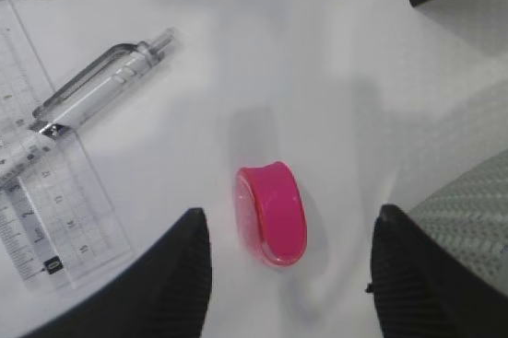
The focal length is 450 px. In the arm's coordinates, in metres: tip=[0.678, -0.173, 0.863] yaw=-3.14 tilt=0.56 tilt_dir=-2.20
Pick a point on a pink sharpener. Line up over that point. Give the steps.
Pink sharpener: pixel (268, 203)
Spot straight below the gripper: (232, 190)
Error right in the picture ~ 0.009 m
Error up in the picture ~ -0.003 m
Picture right, in the arm's axes = (cos(yaw), sin(yaw)) = (cos(-3.14), sin(-3.14)) = (-1.000, -0.002)
Picture up, in the arm's axes = (-sin(yaw), cos(yaw)) = (0.002, -1.000)
Move = error right * picture right + error up * picture up = 0.009 * (-1.000, -0.002) + (-0.003) * (0.002, -1.000) = (-0.009, 0.003) m
Target = tip + move = (0.678, -0.173) + (-0.009, 0.003) = (0.669, -0.170) m
Distance to move = sqrt((-0.009)**2 + 0.003**2) = 0.009 m
Lined up to begin with (within 0.02 m)? 0.009 < 0.02, so yes
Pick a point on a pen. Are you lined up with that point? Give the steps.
Pen: pixel (117, 70)
Spot straight below the gripper: (232, 190)
Error right in the picture ~ -0.042 m
Error up in the picture ~ 0.047 m
Picture right, in the arm's axes = (cos(yaw), sin(yaw)) = (cos(-3.14), sin(-3.14)) = (-1.000, -0.002)
Picture up, in the arm's axes = (-sin(yaw), cos(yaw)) = (0.002, -1.000)
Move = error right * picture right + error up * picture up = -0.042 * (-1.000, -0.002) + 0.047 * (0.002, -1.000) = (0.042, -0.047) m
Target = tip + move = (0.678, -0.173) + (0.042, -0.047) = (0.720, -0.220) m
Distance to move = sqrt(0.042**2 + (-0.047)**2) = 0.063 m
Lined up (within 0.02 m)? 0.063 >= 0.02, so no
